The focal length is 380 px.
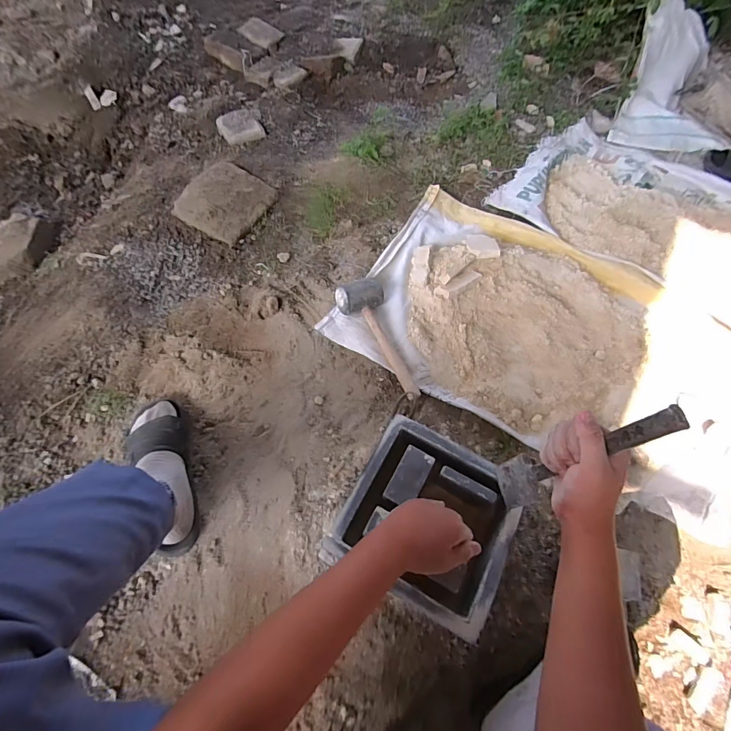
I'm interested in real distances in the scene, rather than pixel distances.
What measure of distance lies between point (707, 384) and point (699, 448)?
0.151m

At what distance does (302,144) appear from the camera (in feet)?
3.577

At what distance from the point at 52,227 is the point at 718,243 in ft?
6.176

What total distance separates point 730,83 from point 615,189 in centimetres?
47.3

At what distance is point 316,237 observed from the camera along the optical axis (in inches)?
38.28

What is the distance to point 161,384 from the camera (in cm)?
80.4

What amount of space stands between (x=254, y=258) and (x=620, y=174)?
1.031 meters

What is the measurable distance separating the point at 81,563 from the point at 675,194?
4.749ft

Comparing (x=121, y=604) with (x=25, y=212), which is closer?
(x=121, y=604)

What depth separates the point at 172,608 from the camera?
2.092 ft

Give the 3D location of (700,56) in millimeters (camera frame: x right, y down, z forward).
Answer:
(1046, -966, 1194)

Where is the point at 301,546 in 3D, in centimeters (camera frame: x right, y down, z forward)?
(-11.3, 32.0, 67.7)

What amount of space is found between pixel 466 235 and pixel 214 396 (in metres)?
0.699

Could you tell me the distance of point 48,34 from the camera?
1283 millimetres

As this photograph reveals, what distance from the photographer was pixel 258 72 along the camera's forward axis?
1229 millimetres

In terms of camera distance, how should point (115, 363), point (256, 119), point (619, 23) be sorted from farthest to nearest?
1. point (619, 23)
2. point (256, 119)
3. point (115, 363)

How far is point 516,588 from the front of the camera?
0.652 metres

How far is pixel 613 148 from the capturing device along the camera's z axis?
1.132m

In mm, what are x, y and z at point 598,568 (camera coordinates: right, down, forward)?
(228, 199, 375)

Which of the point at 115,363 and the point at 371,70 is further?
the point at 371,70

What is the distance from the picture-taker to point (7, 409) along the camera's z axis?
734 millimetres

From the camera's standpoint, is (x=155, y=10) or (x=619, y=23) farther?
(x=155, y=10)

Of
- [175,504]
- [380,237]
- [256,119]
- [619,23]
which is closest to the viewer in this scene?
[175,504]
